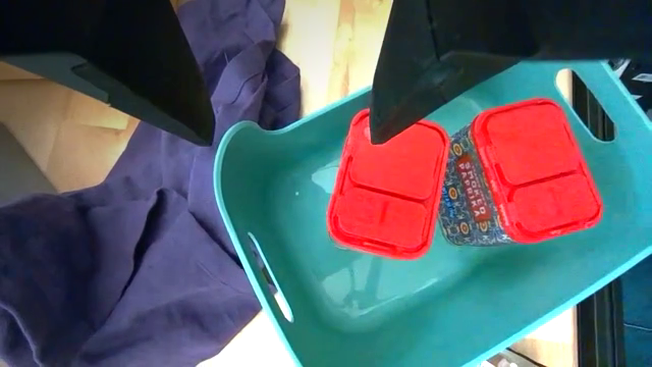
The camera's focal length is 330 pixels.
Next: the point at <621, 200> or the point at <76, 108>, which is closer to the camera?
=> the point at <621, 200>
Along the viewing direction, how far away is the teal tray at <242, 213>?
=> ~169 mm
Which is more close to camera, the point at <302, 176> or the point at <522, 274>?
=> the point at <522, 274>
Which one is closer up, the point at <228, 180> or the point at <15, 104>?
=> the point at <228, 180>
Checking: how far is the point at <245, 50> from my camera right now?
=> ~208 mm
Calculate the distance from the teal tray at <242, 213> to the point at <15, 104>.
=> ~210 mm
